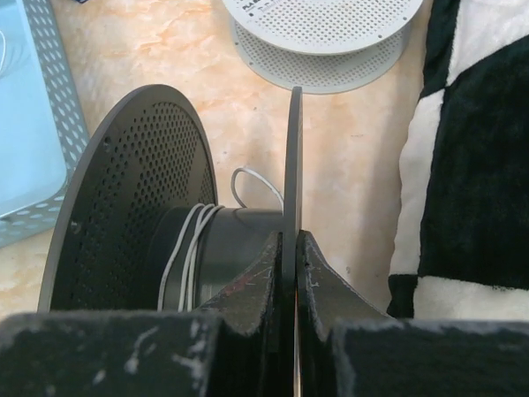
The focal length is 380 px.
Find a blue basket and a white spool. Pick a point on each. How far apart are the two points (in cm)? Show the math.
Blue basket: pixel (7, 145), depth ≈ 36.8 cm
White spool: pixel (320, 27), depth ≈ 33.2 cm
Gap in the image plane ≈ 31.8 cm
Depth gap = 36.8 − 33.2 = 3.6 cm
Straight-line distance = √(gap in the image plane² + depth gap²) = √(31.8² + 3.6²) = 32.0 cm
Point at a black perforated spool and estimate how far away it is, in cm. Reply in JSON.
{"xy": [145, 173], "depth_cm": 16.3}
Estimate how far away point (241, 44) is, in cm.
40.4
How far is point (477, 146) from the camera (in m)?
0.224
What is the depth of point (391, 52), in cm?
39.8
